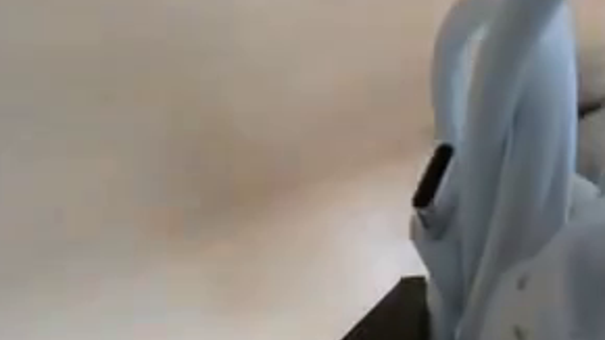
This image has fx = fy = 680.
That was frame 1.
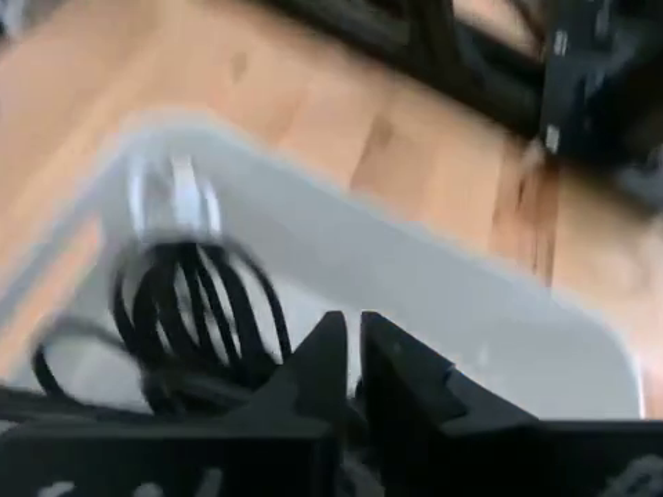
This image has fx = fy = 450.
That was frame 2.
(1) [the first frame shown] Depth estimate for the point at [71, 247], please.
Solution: About 132mm
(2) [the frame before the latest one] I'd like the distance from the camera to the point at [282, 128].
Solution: About 146mm
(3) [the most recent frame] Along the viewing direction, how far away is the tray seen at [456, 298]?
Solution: About 238mm
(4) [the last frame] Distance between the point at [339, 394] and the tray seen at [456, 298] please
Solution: About 182mm
